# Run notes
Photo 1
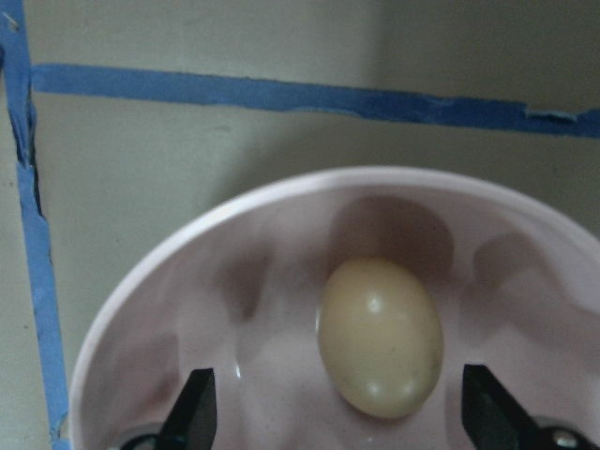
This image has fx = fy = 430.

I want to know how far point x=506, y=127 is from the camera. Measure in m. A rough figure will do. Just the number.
0.15
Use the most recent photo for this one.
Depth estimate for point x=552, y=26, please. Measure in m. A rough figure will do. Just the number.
0.14
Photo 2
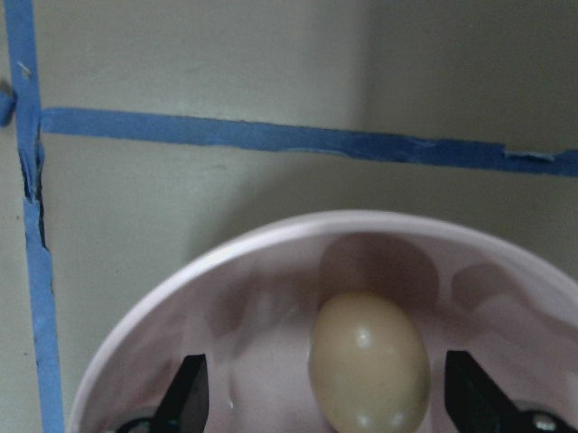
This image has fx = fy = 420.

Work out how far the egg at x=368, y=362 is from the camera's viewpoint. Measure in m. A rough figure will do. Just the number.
0.14
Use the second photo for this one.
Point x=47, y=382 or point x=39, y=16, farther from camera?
point x=47, y=382
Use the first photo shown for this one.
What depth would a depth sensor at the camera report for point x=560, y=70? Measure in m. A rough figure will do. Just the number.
0.15
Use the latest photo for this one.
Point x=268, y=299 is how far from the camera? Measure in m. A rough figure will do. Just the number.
0.16
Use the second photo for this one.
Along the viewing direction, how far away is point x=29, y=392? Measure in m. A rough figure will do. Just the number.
0.18
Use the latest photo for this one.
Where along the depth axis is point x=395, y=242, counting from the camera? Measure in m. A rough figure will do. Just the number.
0.15
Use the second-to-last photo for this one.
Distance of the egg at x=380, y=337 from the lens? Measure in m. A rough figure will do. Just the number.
0.14
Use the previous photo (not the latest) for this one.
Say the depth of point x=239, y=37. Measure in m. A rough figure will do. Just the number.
0.14
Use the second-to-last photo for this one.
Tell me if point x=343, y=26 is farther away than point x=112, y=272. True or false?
false
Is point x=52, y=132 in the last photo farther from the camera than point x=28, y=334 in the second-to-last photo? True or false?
false
